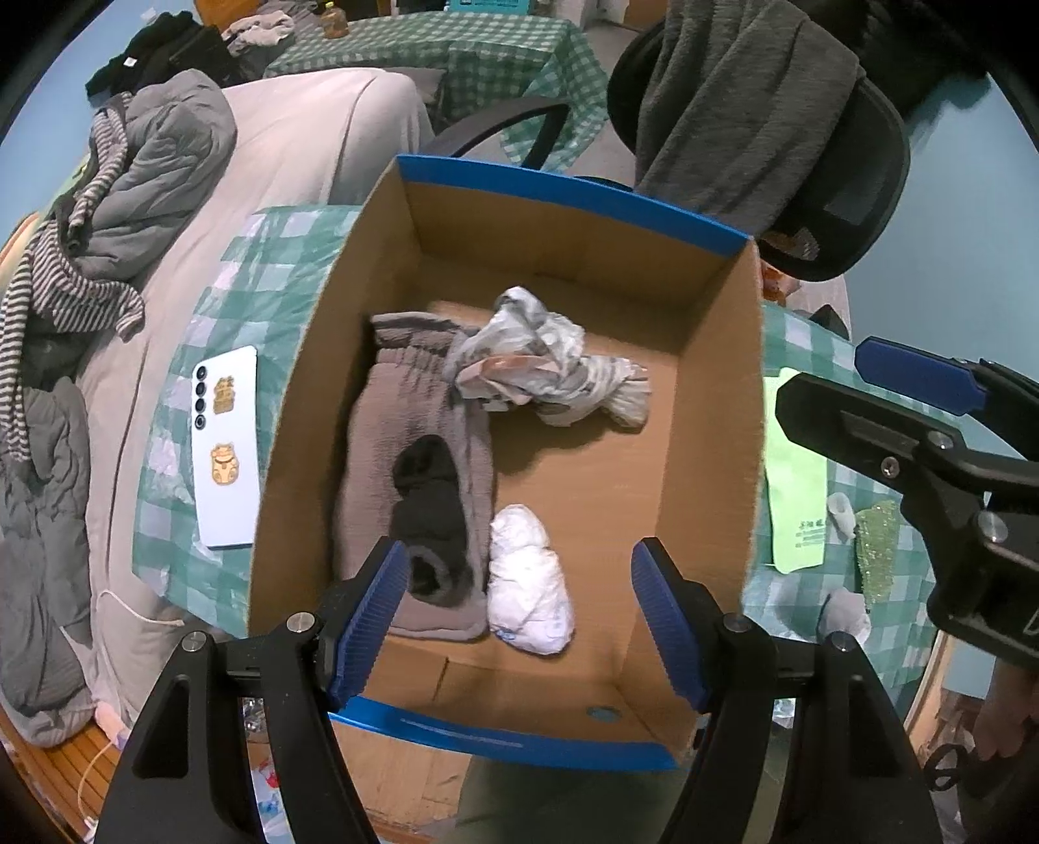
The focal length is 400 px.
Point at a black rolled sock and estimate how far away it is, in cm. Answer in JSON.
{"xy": [432, 507], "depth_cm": 21.1}
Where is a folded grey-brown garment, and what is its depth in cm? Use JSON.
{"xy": [397, 416], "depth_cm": 22.0}
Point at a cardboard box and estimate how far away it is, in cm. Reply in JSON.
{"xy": [708, 416], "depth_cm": 22.6}
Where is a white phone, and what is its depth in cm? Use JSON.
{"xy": [225, 448], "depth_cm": 25.6}
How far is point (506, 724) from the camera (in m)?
0.169
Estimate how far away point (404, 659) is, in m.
0.223
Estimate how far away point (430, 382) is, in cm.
22.7
